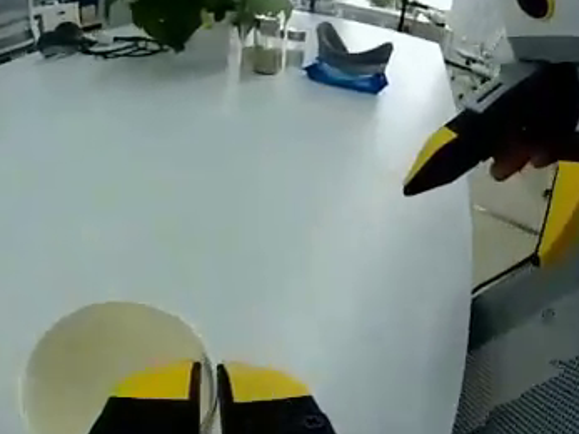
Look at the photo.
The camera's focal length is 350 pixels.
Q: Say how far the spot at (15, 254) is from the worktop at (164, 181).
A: approximately 18.1 cm
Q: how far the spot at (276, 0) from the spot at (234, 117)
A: approximately 31.4 cm
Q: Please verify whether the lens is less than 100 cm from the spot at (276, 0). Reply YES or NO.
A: YES
